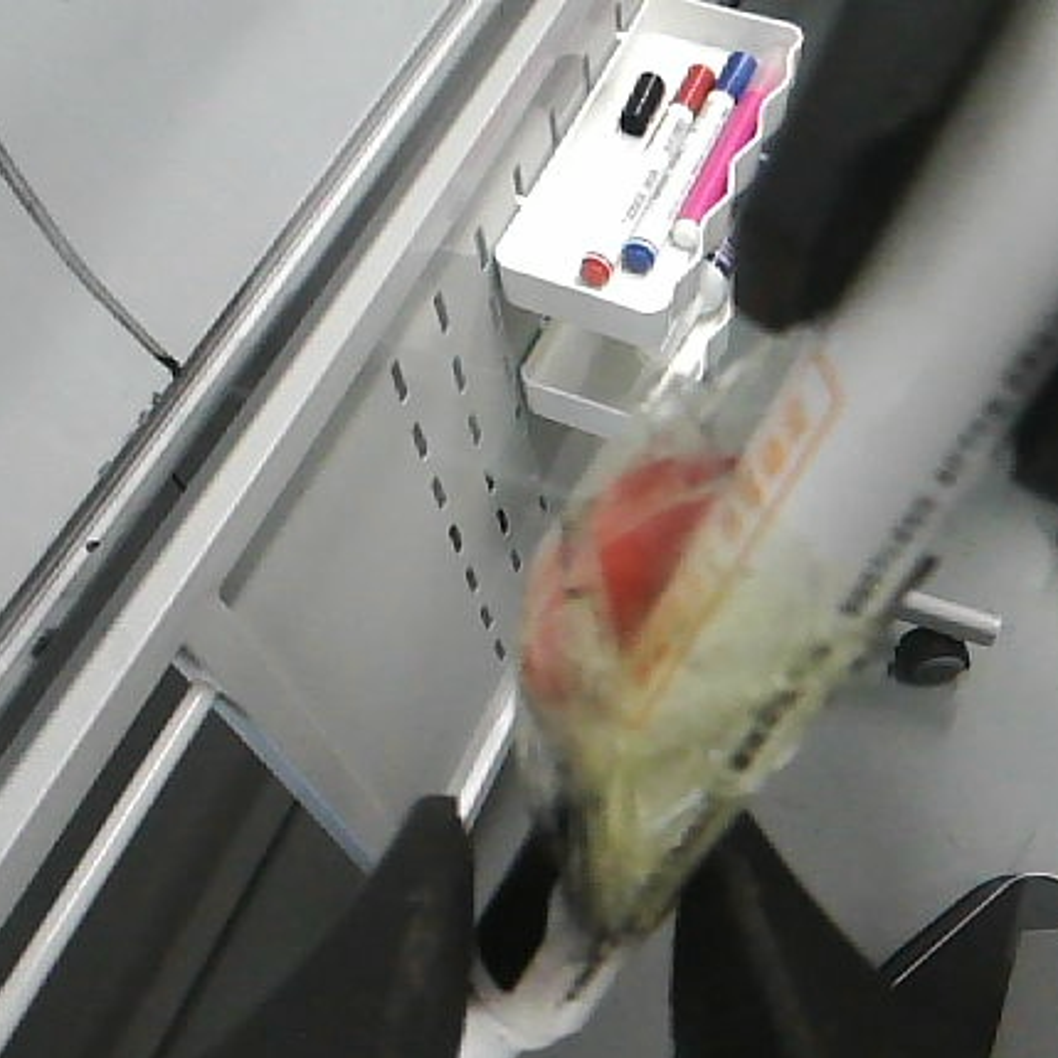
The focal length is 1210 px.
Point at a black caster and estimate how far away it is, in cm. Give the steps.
Position in the image: (930, 659)
Endpoints: (893, 656), (967, 656)
Size in pixels = 967 − 893 = 74 px
Physical size ≈ 7.3 cm
Distance from the camera = focal length × physical size ÷ size in pixels = 1210 × 7.3 ÷ 74 = 119.4 cm
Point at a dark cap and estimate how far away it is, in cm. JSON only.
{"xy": [644, 99], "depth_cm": 62.0}
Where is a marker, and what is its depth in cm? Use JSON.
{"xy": [649, 233], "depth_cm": 57.5}
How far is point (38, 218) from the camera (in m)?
0.296
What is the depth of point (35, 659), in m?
0.334
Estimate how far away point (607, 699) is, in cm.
9.0
